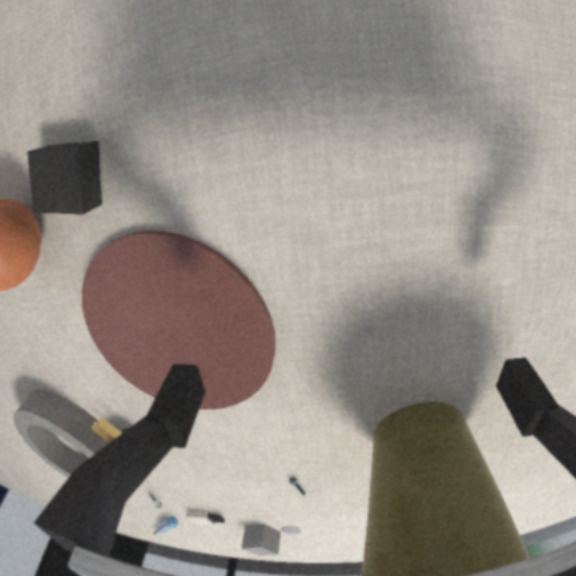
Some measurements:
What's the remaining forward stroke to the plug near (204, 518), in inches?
1.9 inches ahead.
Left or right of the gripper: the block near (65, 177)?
Confirmed: left.
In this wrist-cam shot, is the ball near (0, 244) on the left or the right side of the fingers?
Left for the ball near (0, 244).
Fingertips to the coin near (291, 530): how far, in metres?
The gap is 0.258 metres.
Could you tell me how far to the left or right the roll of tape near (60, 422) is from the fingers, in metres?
About 0.190 metres to the left, I think.
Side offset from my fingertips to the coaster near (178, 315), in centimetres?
Roughly 7.4 centimetres to the left for the coaster near (178, 315).
